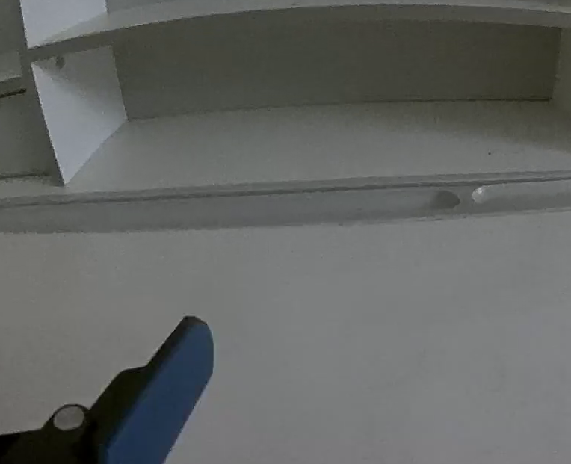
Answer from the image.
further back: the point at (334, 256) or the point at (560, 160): the point at (560, 160)
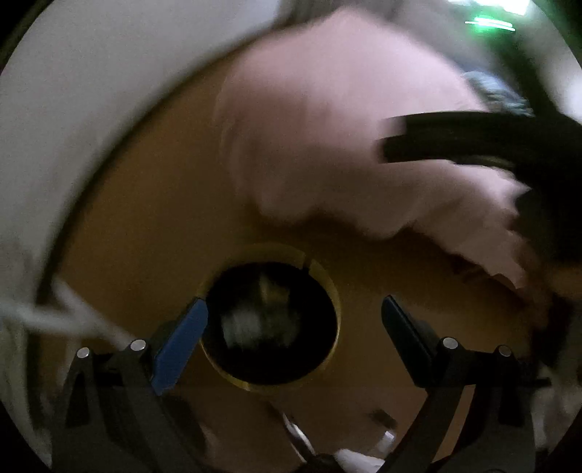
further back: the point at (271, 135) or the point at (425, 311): the point at (425, 311)
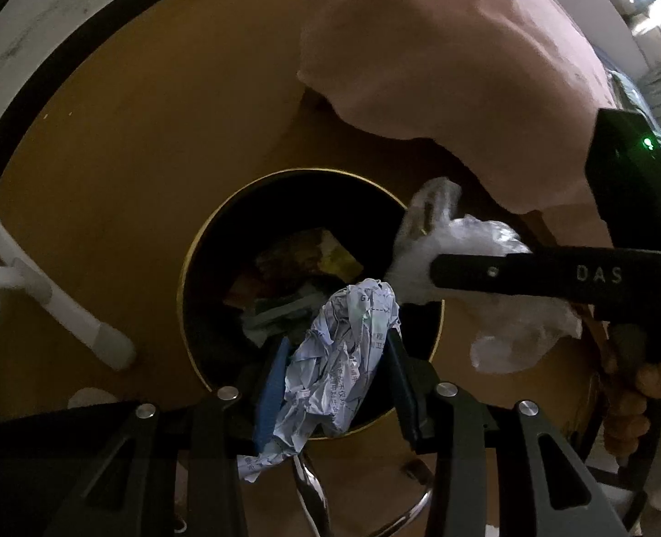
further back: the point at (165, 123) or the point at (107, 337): the point at (165, 123)
